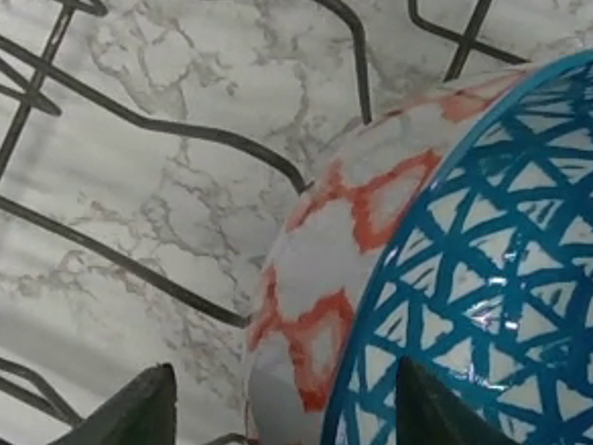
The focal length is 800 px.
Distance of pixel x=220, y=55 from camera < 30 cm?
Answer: yes
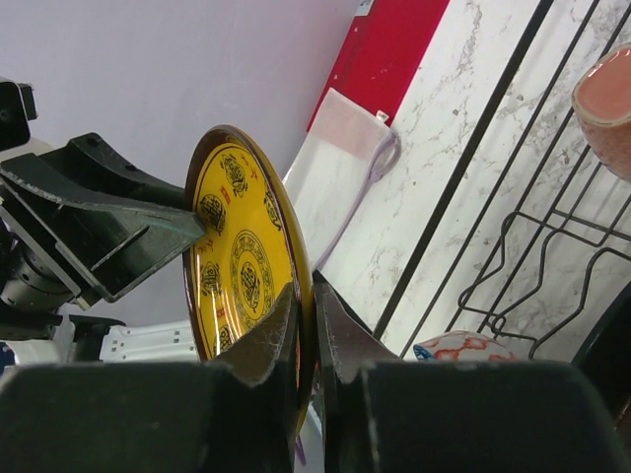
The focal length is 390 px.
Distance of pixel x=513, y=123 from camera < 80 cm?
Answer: yes
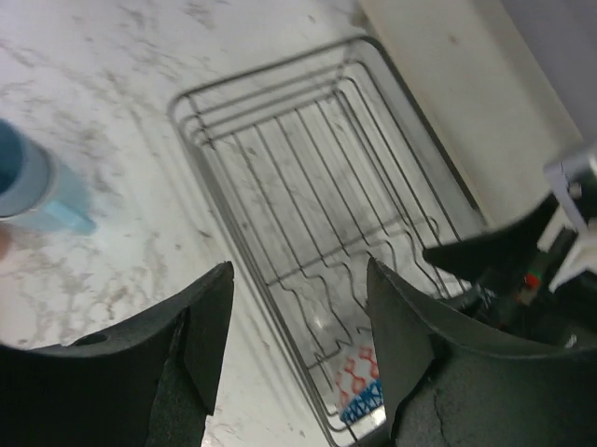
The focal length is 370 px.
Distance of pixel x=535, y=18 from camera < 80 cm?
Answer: yes
